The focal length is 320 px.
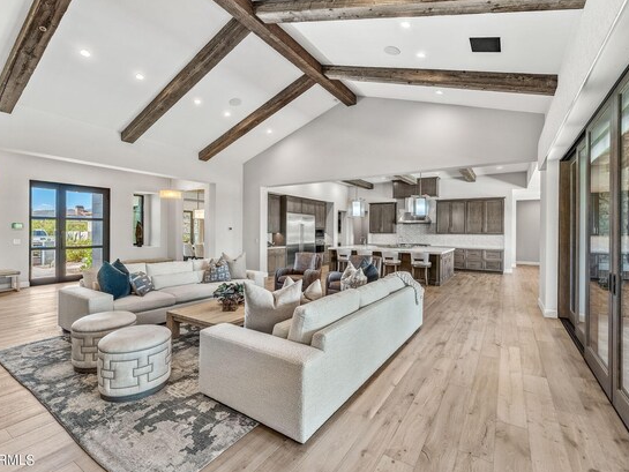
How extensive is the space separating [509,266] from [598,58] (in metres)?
9.09

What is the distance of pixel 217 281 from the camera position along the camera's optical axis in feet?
17.7

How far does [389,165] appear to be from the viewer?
650 cm

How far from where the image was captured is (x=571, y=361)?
3.25m

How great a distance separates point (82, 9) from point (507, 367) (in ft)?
20.2

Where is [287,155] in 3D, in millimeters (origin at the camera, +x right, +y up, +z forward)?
(-664, 2038, 8055)

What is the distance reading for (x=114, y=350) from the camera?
8.00 ft

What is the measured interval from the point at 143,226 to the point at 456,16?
32.1ft

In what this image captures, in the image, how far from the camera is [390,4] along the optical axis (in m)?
3.17

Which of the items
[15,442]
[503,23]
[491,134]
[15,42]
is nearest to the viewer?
[15,442]

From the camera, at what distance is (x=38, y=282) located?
24.6ft

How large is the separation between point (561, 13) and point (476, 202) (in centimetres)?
802

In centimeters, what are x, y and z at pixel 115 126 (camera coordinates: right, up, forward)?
(-372, 206, 605)

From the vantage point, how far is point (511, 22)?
3.10 metres

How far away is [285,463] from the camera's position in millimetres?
1840

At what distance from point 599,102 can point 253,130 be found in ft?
20.9

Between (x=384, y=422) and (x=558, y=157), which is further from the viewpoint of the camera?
(x=558, y=157)

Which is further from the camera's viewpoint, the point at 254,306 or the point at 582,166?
the point at 582,166

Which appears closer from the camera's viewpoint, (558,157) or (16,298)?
(558,157)

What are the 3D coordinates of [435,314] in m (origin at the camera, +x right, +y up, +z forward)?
(1.94, -1.25, 5.05)

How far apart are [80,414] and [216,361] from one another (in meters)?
1.00

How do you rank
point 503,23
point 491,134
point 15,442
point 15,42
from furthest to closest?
point 491,134 → point 15,42 → point 503,23 → point 15,442

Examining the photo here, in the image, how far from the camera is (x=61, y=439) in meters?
2.07
